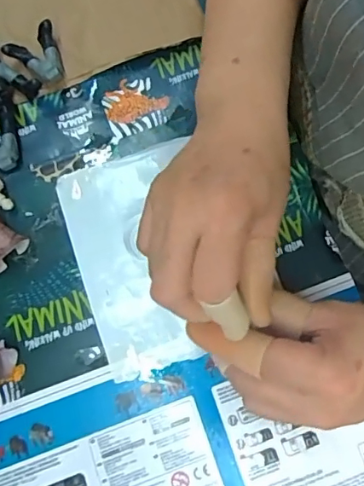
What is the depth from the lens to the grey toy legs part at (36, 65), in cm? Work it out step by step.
Edges: (0, 47), (63, 78)
Real size across the view ≈ 5.0 cm
Size in the image = √((63 - 0)² + (78 - 47)²) = 70 px
Focal length ≈ 500 px
Depth = focal length × real size / size in the image = 500 × 5.0 / 70 = 35.7 cm
